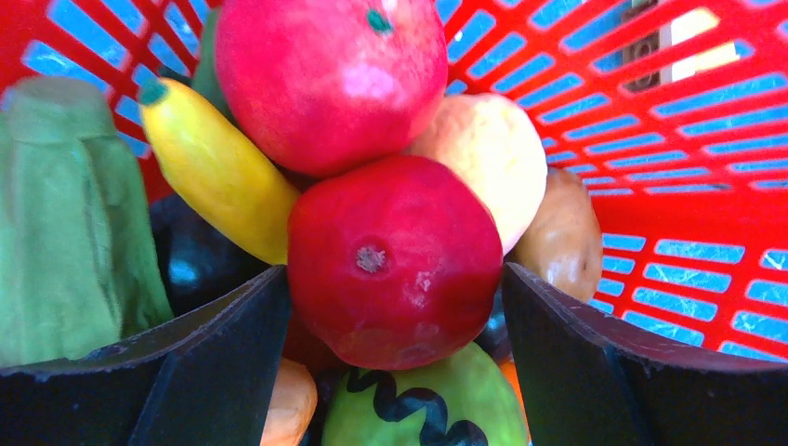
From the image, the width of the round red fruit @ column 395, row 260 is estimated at 6.7 centimetres.
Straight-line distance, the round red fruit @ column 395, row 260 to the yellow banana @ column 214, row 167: 6.2 centimetres.
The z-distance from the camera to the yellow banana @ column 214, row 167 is 12.0 centimetres.
